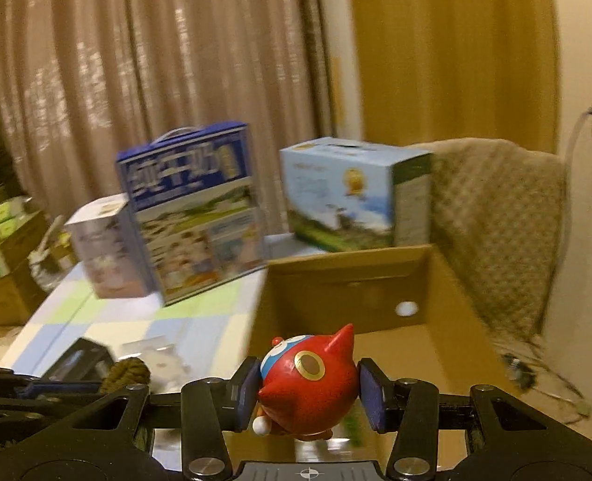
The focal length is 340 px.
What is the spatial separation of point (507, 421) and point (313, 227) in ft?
2.071

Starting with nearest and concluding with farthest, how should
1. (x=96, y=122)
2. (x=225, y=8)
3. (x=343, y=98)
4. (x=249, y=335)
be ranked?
(x=249, y=335), (x=343, y=98), (x=225, y=8), (x=96, y=122)

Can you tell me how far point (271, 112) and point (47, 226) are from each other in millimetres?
1119

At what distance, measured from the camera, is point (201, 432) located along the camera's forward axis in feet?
0.214

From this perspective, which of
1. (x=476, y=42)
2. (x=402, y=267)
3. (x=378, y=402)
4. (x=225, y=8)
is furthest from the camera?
(x=225, y=8)

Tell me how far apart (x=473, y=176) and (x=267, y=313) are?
54.5 centimetres

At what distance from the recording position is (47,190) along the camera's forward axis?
1.599 metres

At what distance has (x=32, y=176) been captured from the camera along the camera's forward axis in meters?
1.584

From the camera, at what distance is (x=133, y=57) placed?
1.310m

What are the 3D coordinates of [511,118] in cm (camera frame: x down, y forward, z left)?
(-29.3, 65.3, -48.1)

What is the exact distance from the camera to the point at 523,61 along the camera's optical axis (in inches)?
23.27

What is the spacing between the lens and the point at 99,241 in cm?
58.1

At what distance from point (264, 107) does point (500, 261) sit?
1.112m

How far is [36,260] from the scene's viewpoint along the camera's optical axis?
42.04 inches

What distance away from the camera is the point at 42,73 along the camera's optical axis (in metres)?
1.320

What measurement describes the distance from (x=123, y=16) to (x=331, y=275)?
155.8 cm

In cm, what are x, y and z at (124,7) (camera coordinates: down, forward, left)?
(-108.1, 118.4, 77.0)

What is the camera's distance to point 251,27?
4.244ft

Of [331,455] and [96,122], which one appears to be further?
[96,122]

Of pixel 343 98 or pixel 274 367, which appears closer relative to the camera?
pixel 274 367

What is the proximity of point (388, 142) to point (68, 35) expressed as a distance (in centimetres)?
167.1

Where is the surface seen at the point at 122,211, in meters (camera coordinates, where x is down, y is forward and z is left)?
(-0.059, 0.572, 0.309)
